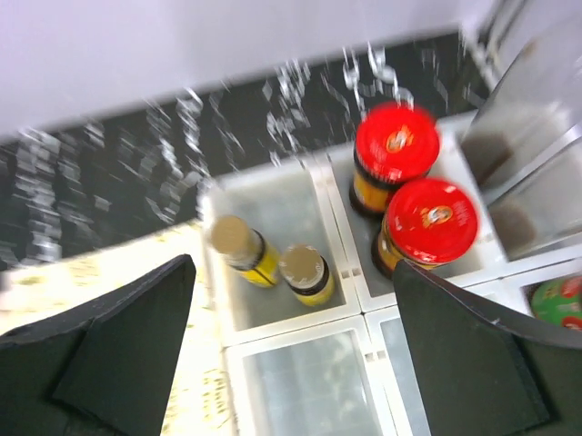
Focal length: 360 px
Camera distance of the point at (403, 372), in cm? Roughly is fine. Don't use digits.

Thirty-five centimetres

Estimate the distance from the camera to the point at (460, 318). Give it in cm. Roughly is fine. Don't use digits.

Nine centimetres

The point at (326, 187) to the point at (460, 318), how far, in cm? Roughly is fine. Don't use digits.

Twenty-six centimetres

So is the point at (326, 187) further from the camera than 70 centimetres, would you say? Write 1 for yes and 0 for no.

0

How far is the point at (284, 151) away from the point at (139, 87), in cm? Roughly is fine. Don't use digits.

Twenty-one centimetres

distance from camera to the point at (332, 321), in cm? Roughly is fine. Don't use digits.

Thirty centimetres

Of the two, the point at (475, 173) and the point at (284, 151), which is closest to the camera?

The point at (475, 173)

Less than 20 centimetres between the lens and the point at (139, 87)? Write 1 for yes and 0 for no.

0

